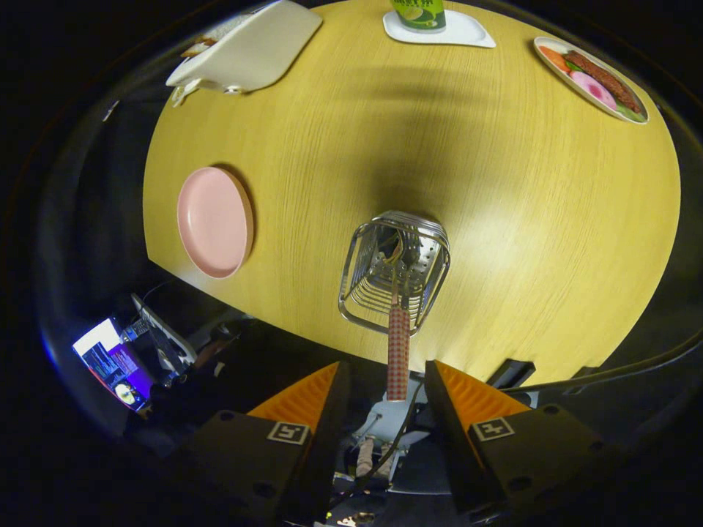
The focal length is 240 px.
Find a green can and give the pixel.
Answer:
(418, 10)

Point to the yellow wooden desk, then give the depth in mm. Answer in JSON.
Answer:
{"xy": [535, 219], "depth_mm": 202}

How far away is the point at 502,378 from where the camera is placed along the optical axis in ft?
0.91

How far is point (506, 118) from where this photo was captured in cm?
17.1

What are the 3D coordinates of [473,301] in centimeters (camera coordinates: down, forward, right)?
(5.3, 26.5, 14.9)

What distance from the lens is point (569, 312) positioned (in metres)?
0.21

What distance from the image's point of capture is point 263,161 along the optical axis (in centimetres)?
30.3

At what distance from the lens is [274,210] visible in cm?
32.4

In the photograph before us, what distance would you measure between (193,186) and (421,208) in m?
0.39

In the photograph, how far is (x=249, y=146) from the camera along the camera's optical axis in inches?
11.90

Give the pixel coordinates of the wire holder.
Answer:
(392, 271)

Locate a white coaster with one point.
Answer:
(462,33)

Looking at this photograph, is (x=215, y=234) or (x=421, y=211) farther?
(x=215, y=234)

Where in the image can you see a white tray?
(250, 51)

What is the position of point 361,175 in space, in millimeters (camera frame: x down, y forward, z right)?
(-117, 260, 8)

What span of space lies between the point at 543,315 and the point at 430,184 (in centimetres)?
24.1

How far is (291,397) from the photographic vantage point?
0.10 m

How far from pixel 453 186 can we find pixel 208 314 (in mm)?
1381

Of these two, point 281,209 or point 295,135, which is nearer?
point 295,135

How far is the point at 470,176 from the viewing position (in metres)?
0.21

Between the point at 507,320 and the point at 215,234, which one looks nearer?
the point at 507,320

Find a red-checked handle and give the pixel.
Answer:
(396, 351)

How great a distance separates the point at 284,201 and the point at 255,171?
0.08m
